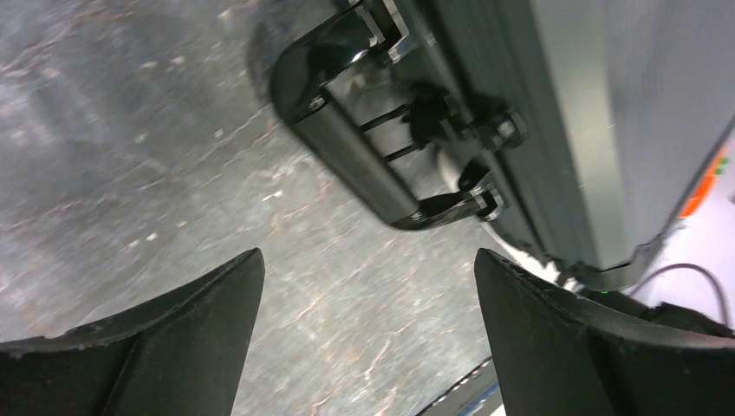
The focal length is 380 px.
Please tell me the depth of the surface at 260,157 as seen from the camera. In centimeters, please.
approximately 18.2cm
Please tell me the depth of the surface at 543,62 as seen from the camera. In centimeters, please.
approximately 12.5cm
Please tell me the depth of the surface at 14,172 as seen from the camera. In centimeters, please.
approximately 13.3cm
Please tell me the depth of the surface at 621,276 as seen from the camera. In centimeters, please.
approximately 22.4cm
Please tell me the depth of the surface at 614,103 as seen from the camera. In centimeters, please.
approximately 14.2cm
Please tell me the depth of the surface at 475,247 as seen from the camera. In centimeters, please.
approximately 31.8cm
